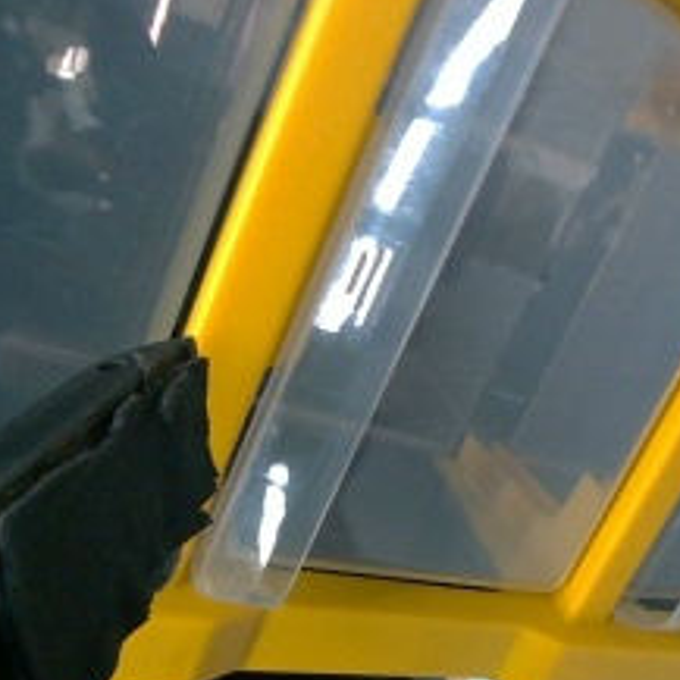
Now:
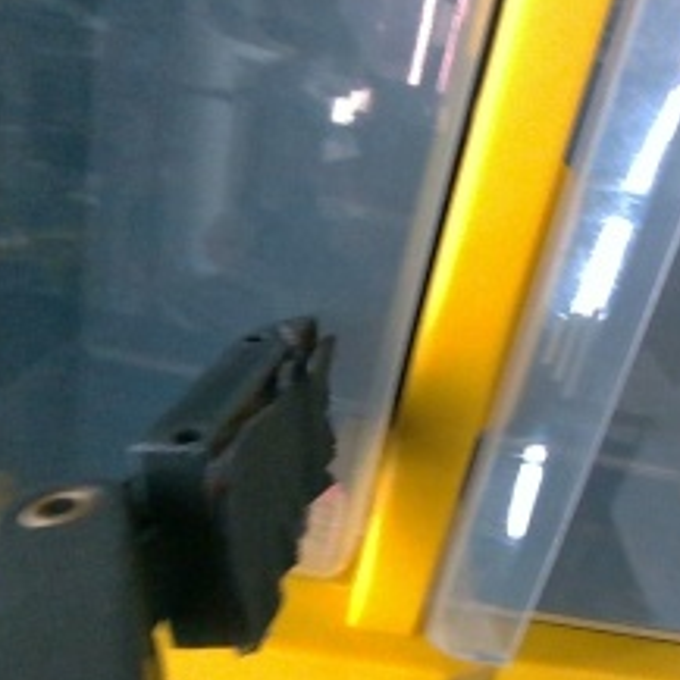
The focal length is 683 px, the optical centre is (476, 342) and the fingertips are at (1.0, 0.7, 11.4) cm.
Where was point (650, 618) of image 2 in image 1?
[404, 562]
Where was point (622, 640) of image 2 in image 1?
[384, 583]
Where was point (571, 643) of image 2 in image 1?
[339, 588]
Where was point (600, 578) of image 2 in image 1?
[358, 529]
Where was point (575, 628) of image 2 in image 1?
[341, 574]
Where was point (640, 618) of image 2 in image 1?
[396, 562]
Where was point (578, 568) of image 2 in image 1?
[340, 523]
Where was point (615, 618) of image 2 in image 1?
[374, 563]
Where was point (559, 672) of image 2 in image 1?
[327, 612]
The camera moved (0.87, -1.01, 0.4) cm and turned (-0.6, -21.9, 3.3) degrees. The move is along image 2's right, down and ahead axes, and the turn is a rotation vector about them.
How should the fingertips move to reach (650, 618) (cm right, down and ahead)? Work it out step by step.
Same point in image 1: (404, 562)
Lens distortion: small
With the camera's turn undone = (404, 562) rotated by (0.6, 21.9, -3.3) degrees = (683, 558)
Disparity in y = 558 - 618 = -60 px
Pixels from centre = 558 - 342 = 216 px
Depth = (focal length * move down - pixels from centre * move ahead) / disparity = (683 * (-1.01) - 216 * 0.4) / (-60) = (-689.83 - 86.4) / (-60) = -776.23 / (-60) = 12.9 cm
Right of the camera = (x - centre x) * depth / focal length = (650 - 476) * 12.9 / 683 = 3.3 cm
Down from the camera = (y - centre y) * depth / focal length = (618 - 342) * 12.9 / 683 = 5.2 cm
From the fingertips = (right, down, depth) - fingertips = (3.3, 5.2, 12.9) - (1.0, 0.7, 11.4) = (2.3, 4.5, 1.5) cm
Between the fingers? no
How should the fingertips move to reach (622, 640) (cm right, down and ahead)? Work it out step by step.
Same point in image 1: (384, 583)
Lens distortion: small
With the camera's turn undone = (384, 583) rotated by (0.6, 21.9, -3.3) degrees = (663, 578)
Disparity in y = 578 - 640 = -62 px
Pixels from centre = 578 - 342 = 236 px
Depth = (focal length * move down - pixels from centre * move ahead) / disparity = (683 * (-1.01) - 236 * 0.4) / (-62) = (-689.83 - 94.4) / (-62) = -784.23 / (-62) = 12.6 cm
Right of the camera = (x - centre x) * depth / focal length = (622 - 476) * 12.6 / 683 = 2.7 cm
Down from the camera = (y - centre y) * depth / focal length = (640 - 342) * 12.6 / 683 = 5.5 cm
From the fingertips = (right, down, depth) - fingertips = (2.7, 5.5, 12.6) - (1.0, 0.7, 11.4) = (1.7, 4.8, 1.2) cm
Between the fingers? no
